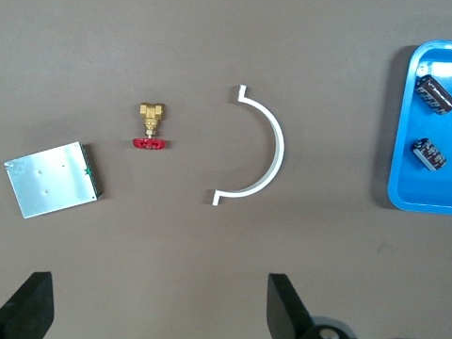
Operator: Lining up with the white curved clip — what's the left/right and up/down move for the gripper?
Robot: 16.0 cm right; 5.4 cm up
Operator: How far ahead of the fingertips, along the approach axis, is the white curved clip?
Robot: 41.3 cm
